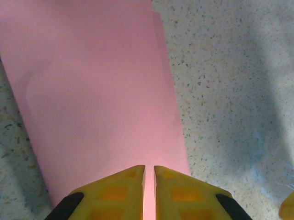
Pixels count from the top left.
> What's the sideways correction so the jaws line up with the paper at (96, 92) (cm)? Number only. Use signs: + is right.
-3.1
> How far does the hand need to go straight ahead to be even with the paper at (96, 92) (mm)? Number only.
30
